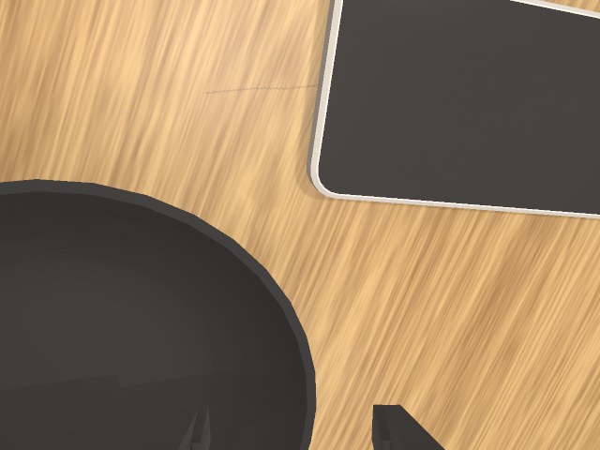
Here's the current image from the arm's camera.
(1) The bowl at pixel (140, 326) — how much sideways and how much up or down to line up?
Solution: 4.9 centimetres to the left; 0.6 centimetres up
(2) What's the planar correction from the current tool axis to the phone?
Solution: 5.5 centimetres to the right; 7.4 centimetres up
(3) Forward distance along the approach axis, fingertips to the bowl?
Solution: 4.0 centimetres
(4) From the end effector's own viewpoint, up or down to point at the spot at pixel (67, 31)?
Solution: up
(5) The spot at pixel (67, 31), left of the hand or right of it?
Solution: left
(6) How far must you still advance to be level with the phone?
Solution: 6.1 centimetres
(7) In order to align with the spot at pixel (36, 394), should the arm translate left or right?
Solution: left
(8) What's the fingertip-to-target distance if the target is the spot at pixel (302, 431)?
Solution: 3.5 centimetres
